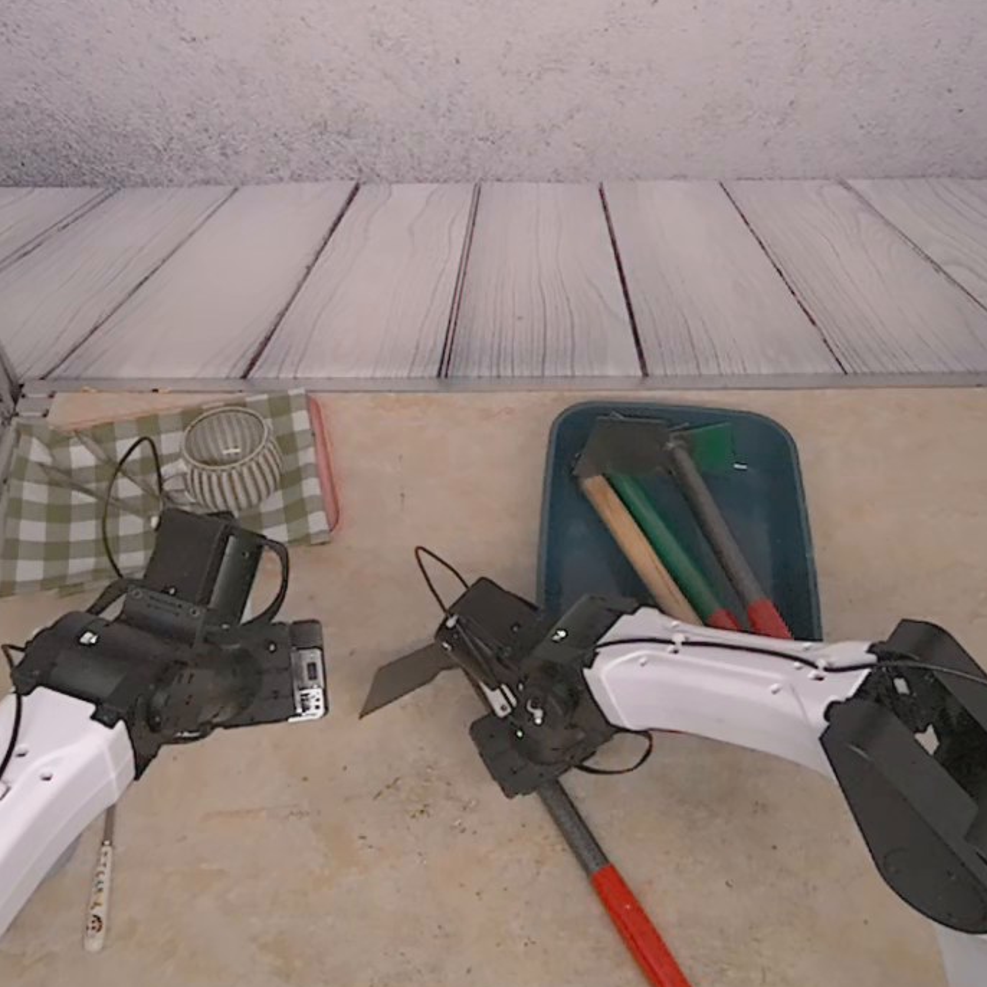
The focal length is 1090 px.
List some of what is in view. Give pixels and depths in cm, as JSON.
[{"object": "striped ceramic cup", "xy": [232, 462], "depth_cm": 106.2}, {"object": "green white checkered cloth", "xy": [85, 489], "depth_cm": 112.6}]
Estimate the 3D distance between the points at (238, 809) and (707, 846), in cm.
39.2
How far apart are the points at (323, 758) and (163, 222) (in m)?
0.561
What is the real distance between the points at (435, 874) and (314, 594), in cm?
29.7
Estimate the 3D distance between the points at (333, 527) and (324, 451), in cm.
11.2
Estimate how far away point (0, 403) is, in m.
1.263
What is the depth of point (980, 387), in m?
1.254
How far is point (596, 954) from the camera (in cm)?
83.9
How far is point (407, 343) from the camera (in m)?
1.234
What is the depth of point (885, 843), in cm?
52.6
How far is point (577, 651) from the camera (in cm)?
68.0
